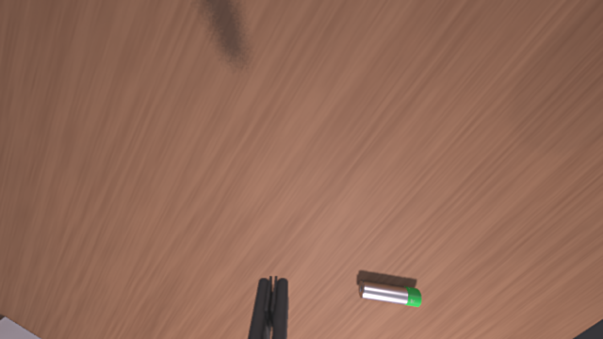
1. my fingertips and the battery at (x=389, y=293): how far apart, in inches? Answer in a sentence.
The gap between the jaw tips and the battery at (x=389, y=293) is about 5.8 inches.
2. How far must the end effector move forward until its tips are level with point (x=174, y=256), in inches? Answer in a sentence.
Along where the gripper points, the separation between its tips and point (x=174, y=256) is 3.6 inches.
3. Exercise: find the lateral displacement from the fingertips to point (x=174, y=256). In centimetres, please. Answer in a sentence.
With respect to the gripper tips, the lateral displacement of point (x=174, y=256) is 9.5 centimetres left.
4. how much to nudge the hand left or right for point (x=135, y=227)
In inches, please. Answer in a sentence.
The side-to-side move that centers the gripper on point (x=135, y=227) is 4.8 inches left.
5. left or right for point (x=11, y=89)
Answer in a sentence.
Relative to the gripper, point (x=11, y=89) is on the left.
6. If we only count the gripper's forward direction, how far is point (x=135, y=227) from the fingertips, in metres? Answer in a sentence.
Only counting the approach direction, point (x=135, y=227) is forward of the fingertip plane by 0.093 metres.
